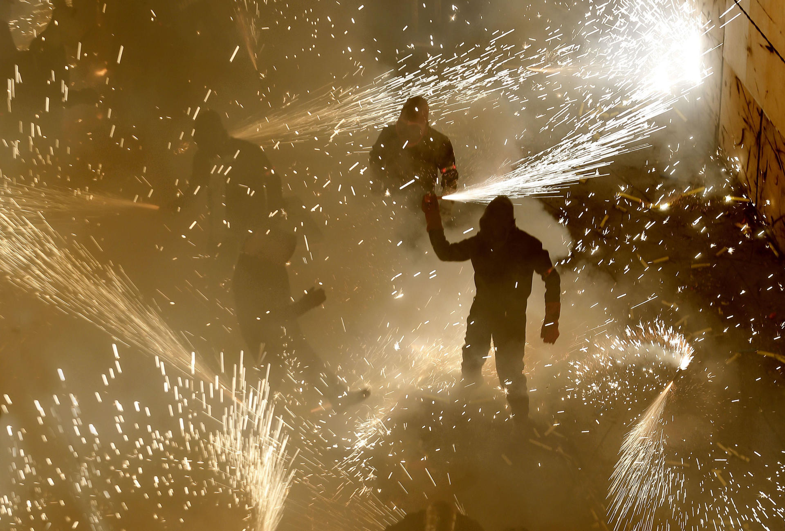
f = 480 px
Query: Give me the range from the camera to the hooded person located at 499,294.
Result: About 3.57 m.
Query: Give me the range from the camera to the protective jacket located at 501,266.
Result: About 3.58 m.
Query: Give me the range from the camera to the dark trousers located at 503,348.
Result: About 3.56 m.
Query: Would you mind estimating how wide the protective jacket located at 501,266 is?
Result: About 0.60 m.
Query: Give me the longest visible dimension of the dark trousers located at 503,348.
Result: About 0.91 m.
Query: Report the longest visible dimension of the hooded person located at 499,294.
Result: About 1.67 m.
